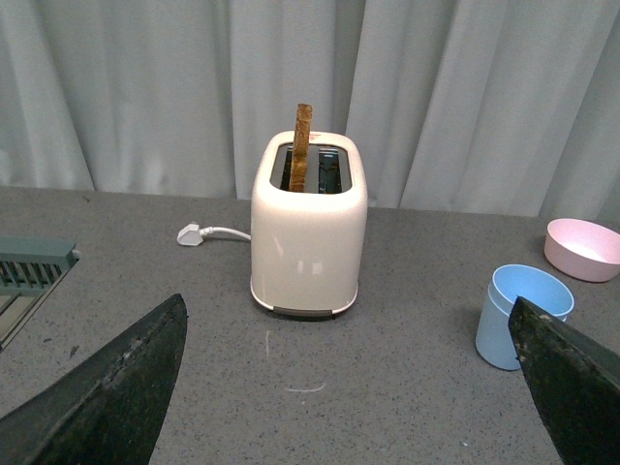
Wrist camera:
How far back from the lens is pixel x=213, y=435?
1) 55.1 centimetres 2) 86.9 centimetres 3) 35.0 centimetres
3) 35.0 centimetres
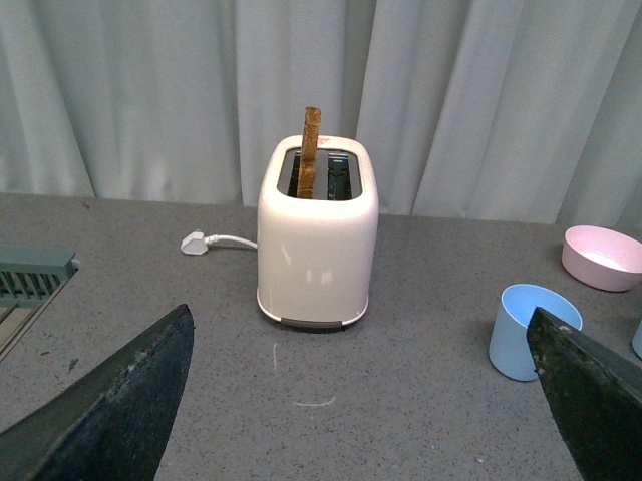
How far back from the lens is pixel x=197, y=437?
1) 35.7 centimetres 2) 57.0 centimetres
1) 35.7 centimetres
